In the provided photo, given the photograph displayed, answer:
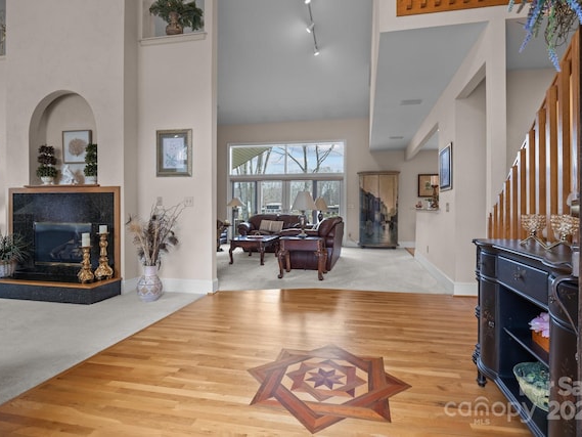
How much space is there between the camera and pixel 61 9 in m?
3.95

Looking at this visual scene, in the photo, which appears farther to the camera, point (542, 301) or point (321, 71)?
point (321, 71)

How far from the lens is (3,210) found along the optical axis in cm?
455

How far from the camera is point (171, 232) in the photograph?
3.85 m

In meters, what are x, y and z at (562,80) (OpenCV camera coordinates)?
(1.57, -0.80, 1.76)

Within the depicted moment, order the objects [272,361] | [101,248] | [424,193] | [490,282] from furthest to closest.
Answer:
[424,193], [101,248], [272,361], [490,282]

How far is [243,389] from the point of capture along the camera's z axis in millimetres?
1758

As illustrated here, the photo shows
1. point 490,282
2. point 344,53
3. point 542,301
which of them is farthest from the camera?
point 344,53

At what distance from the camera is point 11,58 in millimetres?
4078

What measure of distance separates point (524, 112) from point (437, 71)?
1078 millimetres

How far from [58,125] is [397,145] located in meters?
7.24

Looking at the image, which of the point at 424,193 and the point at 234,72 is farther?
the point at 424,193

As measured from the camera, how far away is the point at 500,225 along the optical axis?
8.23 feet

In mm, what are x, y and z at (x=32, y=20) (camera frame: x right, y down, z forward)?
(-3304, -2523, 4029)

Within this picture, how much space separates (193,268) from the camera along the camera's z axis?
388 centimetres

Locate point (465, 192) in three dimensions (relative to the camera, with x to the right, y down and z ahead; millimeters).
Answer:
(2083, -305, 3638)

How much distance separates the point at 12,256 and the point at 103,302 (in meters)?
1.47

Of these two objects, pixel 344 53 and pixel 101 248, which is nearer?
pixel 101 248

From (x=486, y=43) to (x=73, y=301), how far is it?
198 inches

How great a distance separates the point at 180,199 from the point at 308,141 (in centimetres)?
592

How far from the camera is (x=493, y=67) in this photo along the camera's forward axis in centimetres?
290

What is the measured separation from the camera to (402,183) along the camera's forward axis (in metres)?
8.73

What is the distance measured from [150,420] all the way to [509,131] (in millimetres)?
4116
